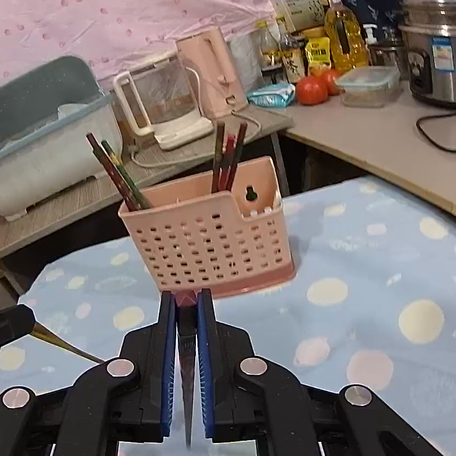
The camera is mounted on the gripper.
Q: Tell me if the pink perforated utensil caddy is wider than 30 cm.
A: No
